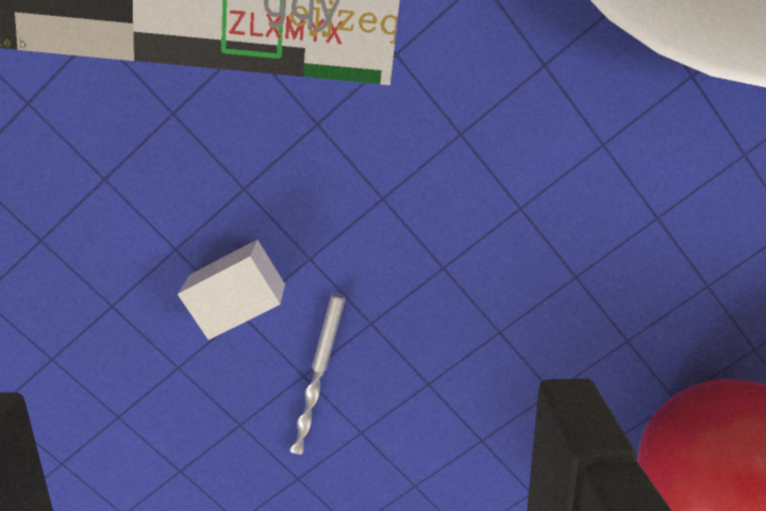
Operator: Where does the ball at (723, 448) sit laterally compared with the fingertips? (in inches) Answer in a sentence.
Robot: The TCP must translate sideways to align with the ball at (723, 448), by 4.4 in right.
Operator: Can you confirm the block at (232, 290) lies to the right of the end effector? Return a boolean.
Robot: False
Operator: Work out how far left or right the spot at (100, 234) is from the claw. (in inches) Answer in a sentence.
Robot: Lining my fingers up with the spot at (100, 234) takes a sideways move of 2.7 in left.
